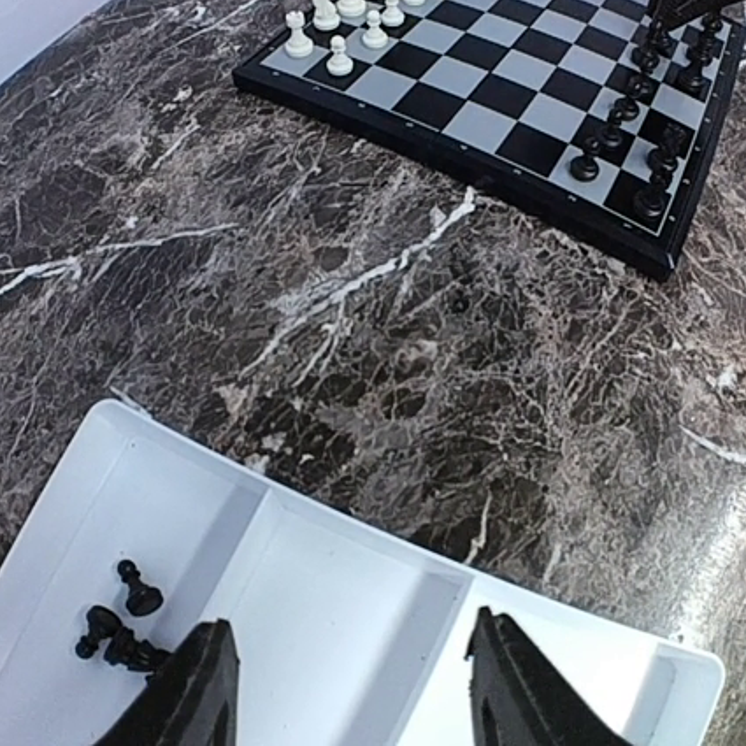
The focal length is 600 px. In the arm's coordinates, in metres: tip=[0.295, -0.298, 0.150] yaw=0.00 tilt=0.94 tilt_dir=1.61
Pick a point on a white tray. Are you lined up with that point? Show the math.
White tray: at (351, 622)
Spot straight below the gripper: (374, 643)
Offset right in the picture ≈ -0.009 m
Offset up in the picture ≈ 0.009 m
Picture right, in the arm's axes = (cos(yaw), sin(yaw)) = (cos(0.00), sin(0.00)) = (1.000, 0.000)
Picture up, in the arm's axes = (-sin(yaw), cos(yaw)) = (0.000, 1.000)
Move = offset right × picture right + offset up × picture up = -0.009 × (1.000, 0.000) + 0.009 × (0.000, 1.000) = (-0.009, 0.009) m
New position = tip + move = (0.295, -0.298) + (-0.009, 0.009) = (0.286, -0.289) m
Distance to move = √((-0.009)² + 0.009²) = 0.013 m
Lined up (within 0.02 m)? 0.013 < 0.02, so yes
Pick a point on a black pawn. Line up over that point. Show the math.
Black pawn: at (146, 597)
Spot straight below the gripper: (374, 643)
Offset right in the picture ≈ -0.089 m
Offset up in the picture ≈ 0.016 m
Picture right, in the arm's axes = (cos(yaw), sin(yaw)) = (cos(0.00), sin(0.00)) = (1.000, 0.000)
Picture up, in the arm's axes = (-sin(yaw), cos(yaw)) = (0.000, 1.000)
Move = offset right × picture right + offset up × picture up = -0.089 × (1.000, 0.000) + 0.016 × (0.000, 1.000) = (-0.089, 0.016) m
New position = tip + move = (0.295, -0.298) + (-0.089, 0.016) = (0.206, -0.282) m
Distance to move = √((-0.089)² + 0.016²) = 0.090 m
Lined up before moving (within 0.02 m)? 0.090 ≥ 0.02, so no
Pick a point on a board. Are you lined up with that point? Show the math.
Board: at (497, 74)
Spot straight below the gripper: (374, 643)
Offset right in the picture ≈ 0.086 m
Offset up in the picture ≈ 0.297 m
Picture right, in the arm's axes = (cos(yaw), sin(yaw)) = (cos(0.00), sin(0.00)) = (1.000, 0.000)
Picture up, in the arm's axes = (-sin(yaw), cos(yaw)) = (0.000, 1.000)
Move = offset right × picture right + offset up × picture up = 0.086 × (1.000, 0.000) + 0.297 × (0.000, 1.000) = (0.086, 0.297) m
New position = tip + move = (0.295, -0.298) + (0.086, 0.297) = (0.381, -0.001) m
Distance to move = √(0.086² + 0.297²) = 0.309 m
Lined up (within 0.02 m)? 0.309 ≥ 0.02, so no
